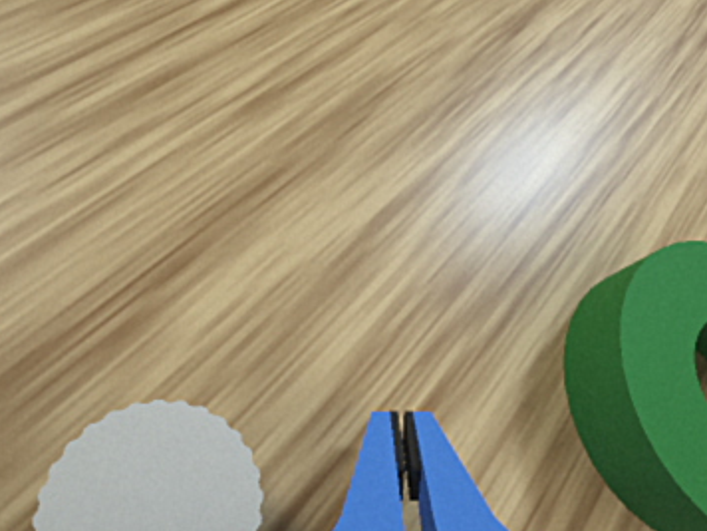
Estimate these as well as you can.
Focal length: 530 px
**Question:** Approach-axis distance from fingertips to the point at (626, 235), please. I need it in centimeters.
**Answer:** 6.1 cm

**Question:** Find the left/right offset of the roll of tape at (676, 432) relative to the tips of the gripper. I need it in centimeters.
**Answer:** 5.7 cm to the right

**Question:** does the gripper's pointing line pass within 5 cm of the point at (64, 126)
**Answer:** nope

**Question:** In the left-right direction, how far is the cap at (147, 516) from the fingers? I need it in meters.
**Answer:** 0.038 m to the left

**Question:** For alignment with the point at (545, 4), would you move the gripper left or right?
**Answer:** right

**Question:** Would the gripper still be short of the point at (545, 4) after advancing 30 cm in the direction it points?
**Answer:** nope

